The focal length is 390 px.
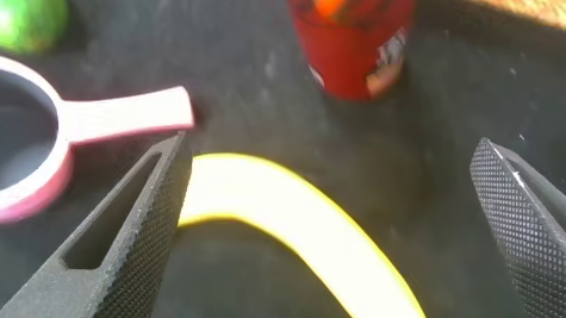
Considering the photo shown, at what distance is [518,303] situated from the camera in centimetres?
20.3

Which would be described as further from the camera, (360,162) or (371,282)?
(360,162)

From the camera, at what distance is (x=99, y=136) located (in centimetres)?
23.8

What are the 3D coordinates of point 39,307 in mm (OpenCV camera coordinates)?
(-45, 28, 73)

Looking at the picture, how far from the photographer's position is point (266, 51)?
0.259 m

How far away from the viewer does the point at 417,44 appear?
240 millimetres

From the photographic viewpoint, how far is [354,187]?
23.2cm

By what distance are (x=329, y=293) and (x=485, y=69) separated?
16.4cm

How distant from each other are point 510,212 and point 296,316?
0.155 metres

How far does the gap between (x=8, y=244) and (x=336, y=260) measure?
22.3cm

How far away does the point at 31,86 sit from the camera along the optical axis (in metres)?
0.240

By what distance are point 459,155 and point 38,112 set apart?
283 mm

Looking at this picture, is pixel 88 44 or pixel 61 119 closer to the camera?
pixel 61 119

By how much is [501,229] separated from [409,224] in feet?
0.388

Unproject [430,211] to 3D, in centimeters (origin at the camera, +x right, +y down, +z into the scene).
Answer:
(8.6, 3.1, 22.1)

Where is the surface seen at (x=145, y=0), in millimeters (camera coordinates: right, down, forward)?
(-98, -113, 284)

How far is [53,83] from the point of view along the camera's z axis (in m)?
0.285

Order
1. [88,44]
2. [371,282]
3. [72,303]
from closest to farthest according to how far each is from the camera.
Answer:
[72,303], [371,282], [88,44]

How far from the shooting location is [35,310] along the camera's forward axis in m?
0.072

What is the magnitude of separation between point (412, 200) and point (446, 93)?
69 mm

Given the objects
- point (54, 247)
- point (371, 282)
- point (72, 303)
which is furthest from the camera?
point (54, 247)

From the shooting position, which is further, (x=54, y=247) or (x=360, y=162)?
(x=54, y=247)

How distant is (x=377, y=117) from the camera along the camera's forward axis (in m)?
0.237
